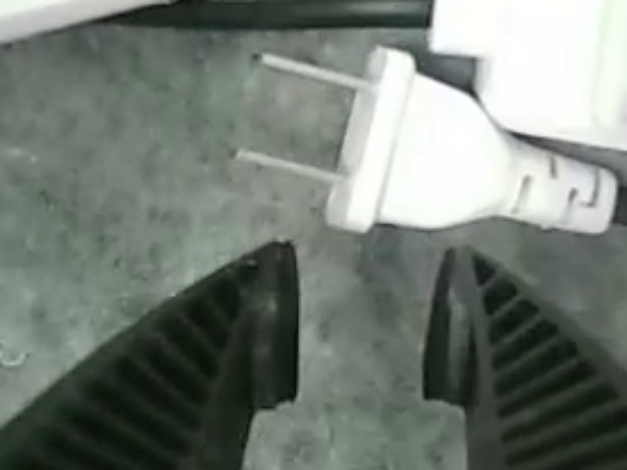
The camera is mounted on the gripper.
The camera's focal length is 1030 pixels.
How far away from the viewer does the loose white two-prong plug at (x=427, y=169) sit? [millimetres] 126 mm
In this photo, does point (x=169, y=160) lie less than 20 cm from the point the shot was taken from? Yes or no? Yes
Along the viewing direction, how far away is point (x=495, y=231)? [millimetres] 146 mm
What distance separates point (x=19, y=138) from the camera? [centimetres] 14.0 cm
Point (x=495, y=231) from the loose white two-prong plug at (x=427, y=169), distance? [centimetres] 2.5 cm
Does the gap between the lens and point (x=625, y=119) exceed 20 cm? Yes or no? No
